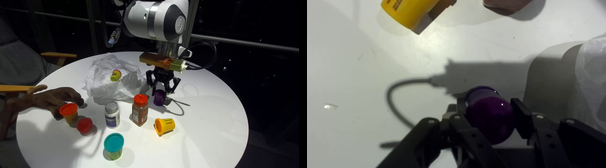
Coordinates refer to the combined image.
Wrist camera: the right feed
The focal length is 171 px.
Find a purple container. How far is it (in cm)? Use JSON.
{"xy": [490, 119], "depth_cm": 14.4}
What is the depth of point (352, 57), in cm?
20.0
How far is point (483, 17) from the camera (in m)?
0.192
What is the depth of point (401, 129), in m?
0.215
